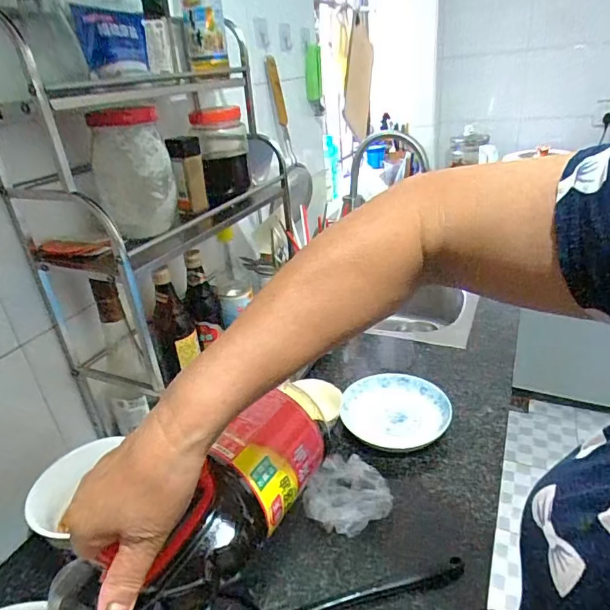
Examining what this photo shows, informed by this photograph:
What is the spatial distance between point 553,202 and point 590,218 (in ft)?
0.077

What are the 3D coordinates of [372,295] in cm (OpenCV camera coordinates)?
(4.5, -0.6, 30.7)

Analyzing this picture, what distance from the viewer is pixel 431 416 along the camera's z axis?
74.2 centimetres

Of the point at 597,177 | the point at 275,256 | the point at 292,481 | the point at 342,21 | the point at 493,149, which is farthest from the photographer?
the point at 493,149

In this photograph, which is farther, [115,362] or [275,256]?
[275,256]

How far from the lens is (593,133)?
202.3 centimetres

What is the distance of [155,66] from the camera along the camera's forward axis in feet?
2.130

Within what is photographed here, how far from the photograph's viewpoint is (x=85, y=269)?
591 millimetres

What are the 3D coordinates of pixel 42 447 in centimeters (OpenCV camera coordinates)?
(-36.7, 20.0, 64.4)

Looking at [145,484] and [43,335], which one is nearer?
[145,484]

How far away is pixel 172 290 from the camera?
0.750 meters

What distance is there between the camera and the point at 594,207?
237 millimetres

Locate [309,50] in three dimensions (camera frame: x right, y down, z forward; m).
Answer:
(0.011, -0.612, 1.107)

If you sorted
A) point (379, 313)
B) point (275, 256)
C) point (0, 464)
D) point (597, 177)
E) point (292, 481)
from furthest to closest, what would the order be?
point (275, 256) > point (0, 464) > point (292, 481) > point (379, 313) > point (597, 177)

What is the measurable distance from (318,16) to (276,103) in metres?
0.580

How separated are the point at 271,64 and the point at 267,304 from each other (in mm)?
877

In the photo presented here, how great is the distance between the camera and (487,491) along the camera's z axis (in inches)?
24.71

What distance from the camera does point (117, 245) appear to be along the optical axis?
1.651ft

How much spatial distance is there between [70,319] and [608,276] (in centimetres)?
62.1

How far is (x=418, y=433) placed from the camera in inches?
28.05

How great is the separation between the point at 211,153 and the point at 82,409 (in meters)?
0.480

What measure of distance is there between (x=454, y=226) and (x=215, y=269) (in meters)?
0.708

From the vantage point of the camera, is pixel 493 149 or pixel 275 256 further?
pixel 493 149
